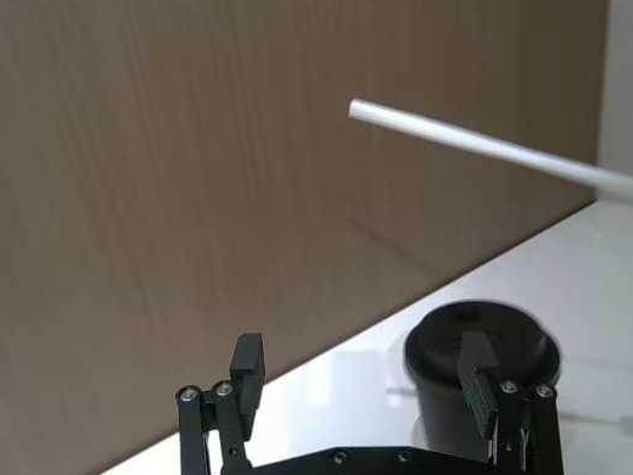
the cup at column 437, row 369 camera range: 24.2 centimetres
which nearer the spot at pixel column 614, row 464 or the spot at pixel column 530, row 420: The spot at pixel column 530, row 420
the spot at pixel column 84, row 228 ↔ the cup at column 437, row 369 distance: 22.3 centimetres
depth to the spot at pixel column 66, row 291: 30.1 centimetres
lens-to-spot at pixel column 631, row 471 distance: 24.8 centimetres
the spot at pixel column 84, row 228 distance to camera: 30.0 centimetres
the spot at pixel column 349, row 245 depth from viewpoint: 41.7 centimetres
